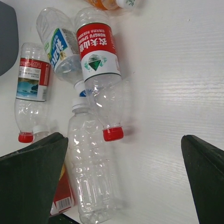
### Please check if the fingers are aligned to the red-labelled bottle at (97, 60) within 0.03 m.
no

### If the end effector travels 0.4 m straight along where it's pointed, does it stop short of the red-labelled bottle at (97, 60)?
no

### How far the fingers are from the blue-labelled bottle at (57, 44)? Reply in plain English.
The fingertips are 0.285 m from the blue-labelled bottle at (57, 44).

